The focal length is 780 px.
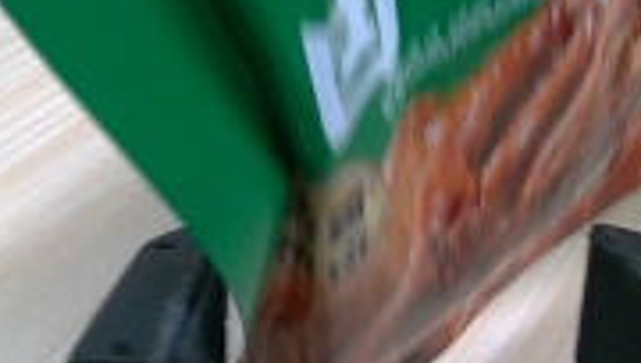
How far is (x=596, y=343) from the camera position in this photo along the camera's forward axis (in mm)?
96

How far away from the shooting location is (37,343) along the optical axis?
7.75 inches

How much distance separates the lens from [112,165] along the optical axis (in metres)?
0.242

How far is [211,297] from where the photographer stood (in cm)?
8.5

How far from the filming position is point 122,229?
22.5 cm

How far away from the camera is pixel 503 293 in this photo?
21.6 centimetres

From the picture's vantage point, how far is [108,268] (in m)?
0.214
